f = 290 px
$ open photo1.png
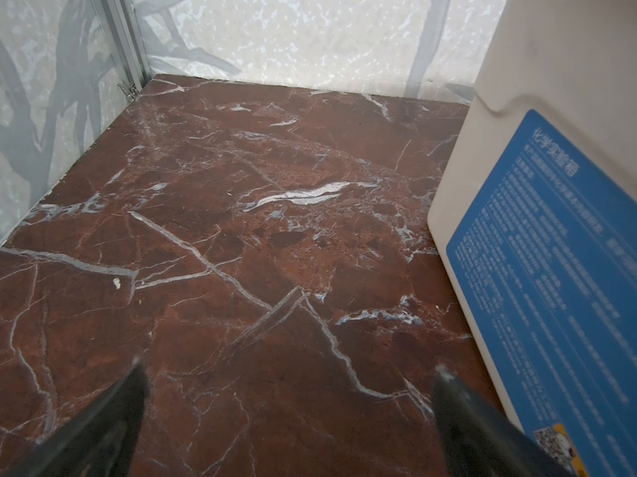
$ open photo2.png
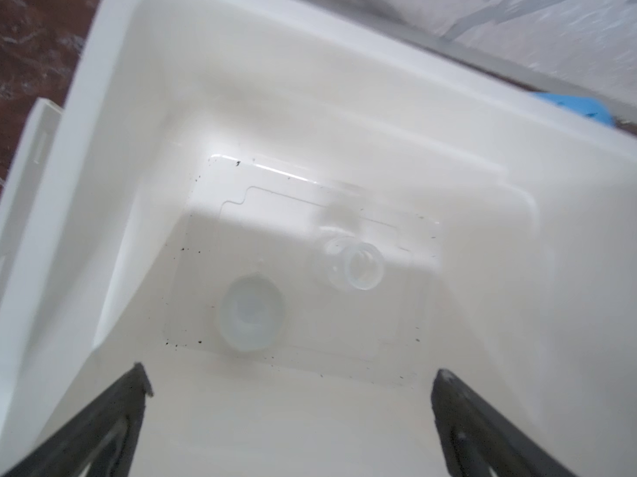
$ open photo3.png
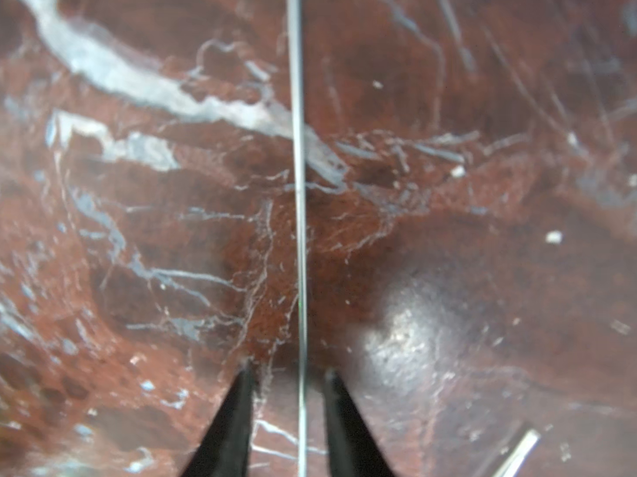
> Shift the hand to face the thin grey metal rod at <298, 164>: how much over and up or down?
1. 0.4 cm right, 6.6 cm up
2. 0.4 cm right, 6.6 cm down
1. 0.4 cm right, 6.6 cm up
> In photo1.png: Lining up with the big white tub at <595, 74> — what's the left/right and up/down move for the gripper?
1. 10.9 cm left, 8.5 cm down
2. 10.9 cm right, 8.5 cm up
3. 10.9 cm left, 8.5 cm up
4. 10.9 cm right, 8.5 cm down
2. 10.9 cm right, 8.5 cm up
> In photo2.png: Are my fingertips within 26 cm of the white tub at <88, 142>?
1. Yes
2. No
1. Yes
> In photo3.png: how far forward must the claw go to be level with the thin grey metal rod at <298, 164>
1.3 cm
